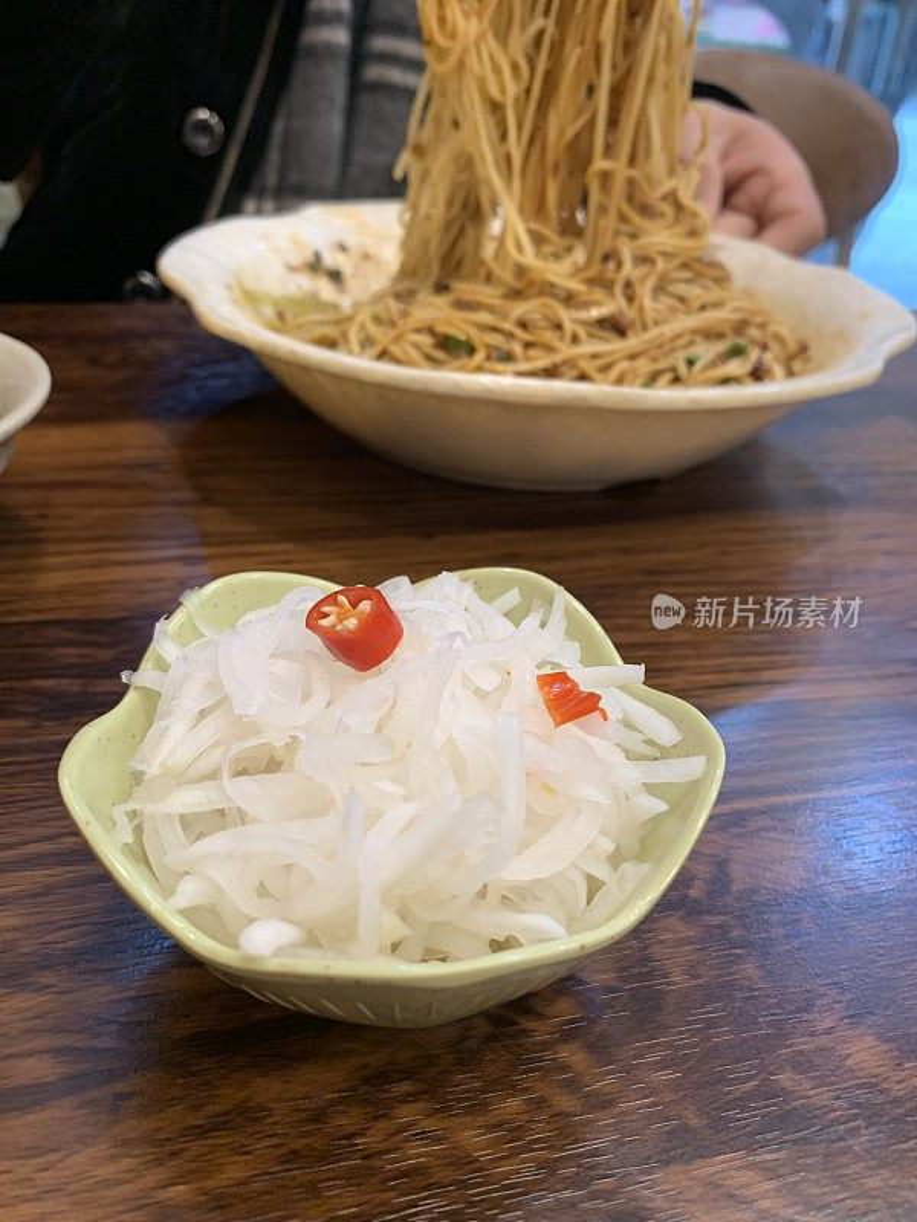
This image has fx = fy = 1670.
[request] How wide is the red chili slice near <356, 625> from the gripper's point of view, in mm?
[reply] 15 mm
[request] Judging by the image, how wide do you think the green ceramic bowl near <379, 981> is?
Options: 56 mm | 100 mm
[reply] 100 mm
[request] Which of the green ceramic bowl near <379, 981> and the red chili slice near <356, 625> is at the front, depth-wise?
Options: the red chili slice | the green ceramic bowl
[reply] the green ceramic bowl
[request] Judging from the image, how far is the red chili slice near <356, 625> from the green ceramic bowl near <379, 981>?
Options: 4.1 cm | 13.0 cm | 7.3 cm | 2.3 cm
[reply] 7.3 cm
